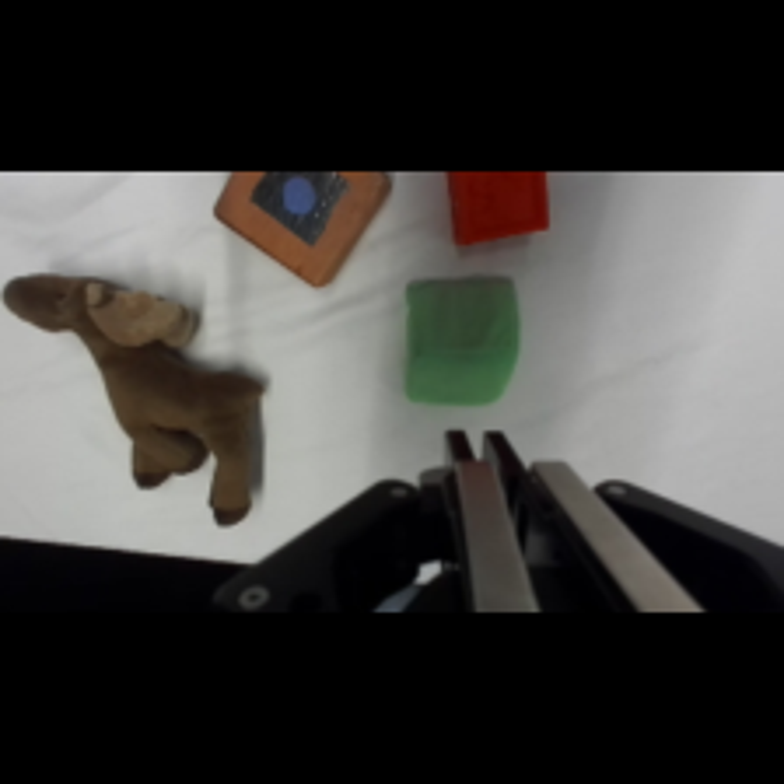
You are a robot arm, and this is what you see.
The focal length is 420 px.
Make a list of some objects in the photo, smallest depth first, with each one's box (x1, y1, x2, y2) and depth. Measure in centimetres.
red block: [448, 172, 550, 245]; 26.8 cm
orange wooden block: [214, 172, 392, 287]; 28.9 cm
brown plush moose: [4, 276, 262, 525]; 32.1 cm

